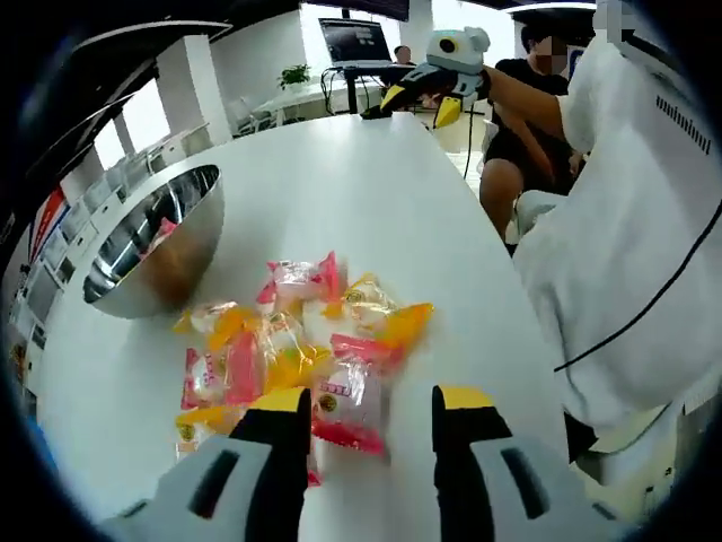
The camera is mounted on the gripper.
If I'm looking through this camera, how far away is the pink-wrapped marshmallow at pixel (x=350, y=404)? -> 11.2 cm
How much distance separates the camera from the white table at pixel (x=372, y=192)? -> 28.3 cm
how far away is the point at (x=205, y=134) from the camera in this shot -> 248.7 cm
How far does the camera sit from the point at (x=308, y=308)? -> 17.7 cm
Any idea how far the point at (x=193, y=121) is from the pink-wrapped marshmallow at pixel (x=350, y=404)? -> 445.1 cm
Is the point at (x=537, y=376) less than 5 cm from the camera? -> nope
